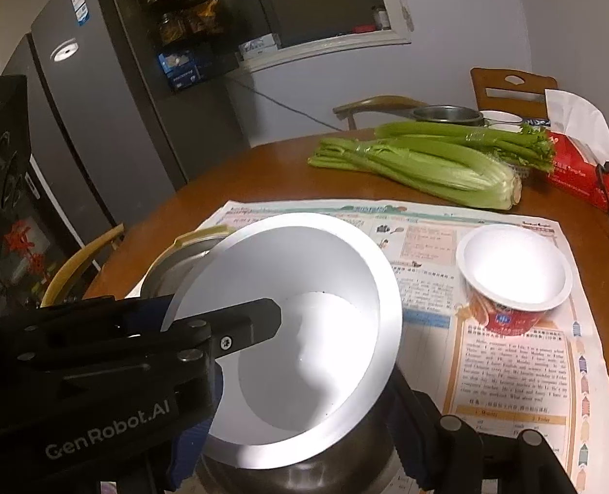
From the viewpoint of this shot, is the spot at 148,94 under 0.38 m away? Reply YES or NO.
NO

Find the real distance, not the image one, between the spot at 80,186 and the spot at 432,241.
I'd say 1.482 m.

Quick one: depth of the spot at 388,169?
Approximately 0.449 m.

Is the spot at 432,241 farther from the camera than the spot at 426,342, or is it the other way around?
That would be the spot at 432,241.

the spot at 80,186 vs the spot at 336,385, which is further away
I'd go with the spot at 80,186.

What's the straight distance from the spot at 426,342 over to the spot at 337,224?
Just about 0.152 m.

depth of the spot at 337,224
I'd estimate 0.128 m.

